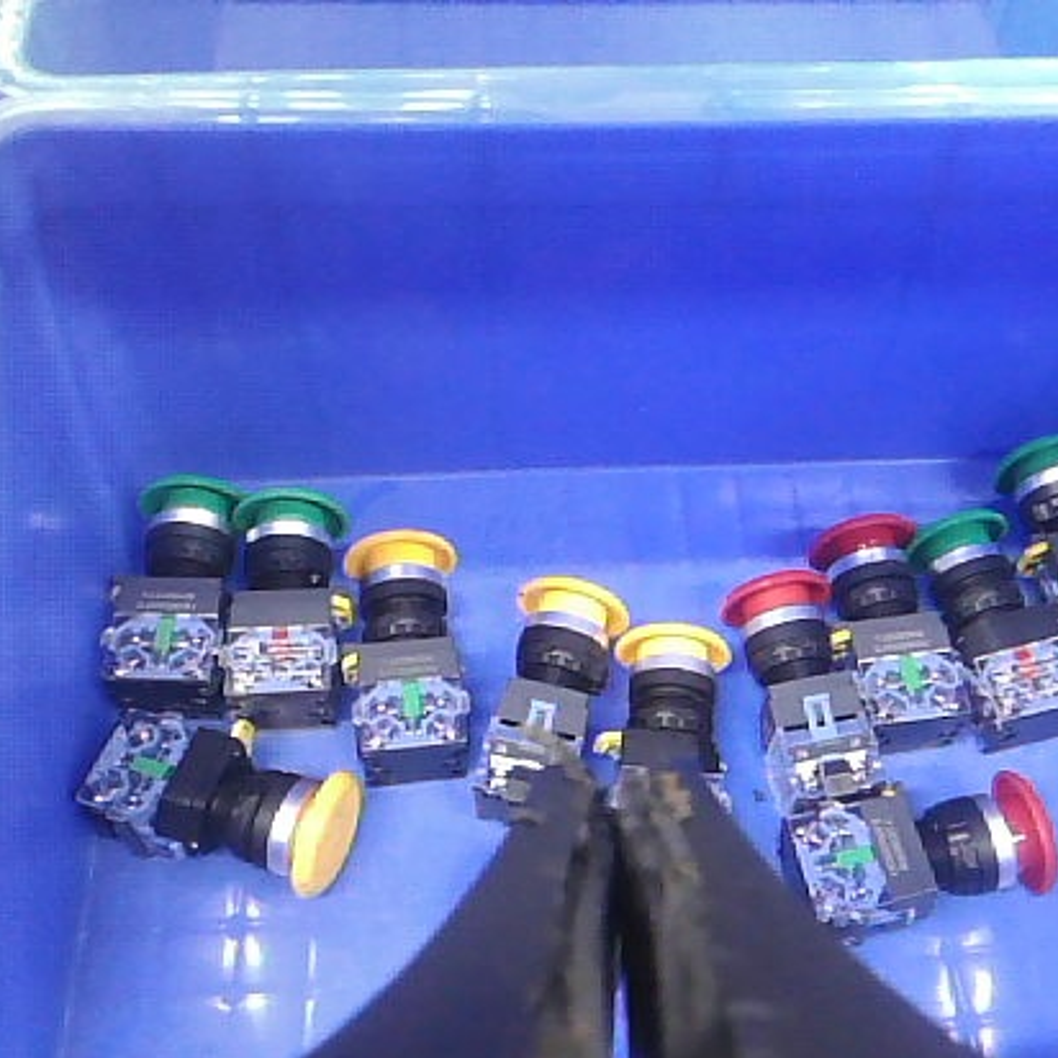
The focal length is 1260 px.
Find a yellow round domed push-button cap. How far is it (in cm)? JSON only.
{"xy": [327, 828], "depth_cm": 37.0}
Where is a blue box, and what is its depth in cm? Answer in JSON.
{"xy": [627, 358], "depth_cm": 43.2}
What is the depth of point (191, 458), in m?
0.45
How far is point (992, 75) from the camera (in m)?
0.38
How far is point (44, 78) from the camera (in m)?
0.35
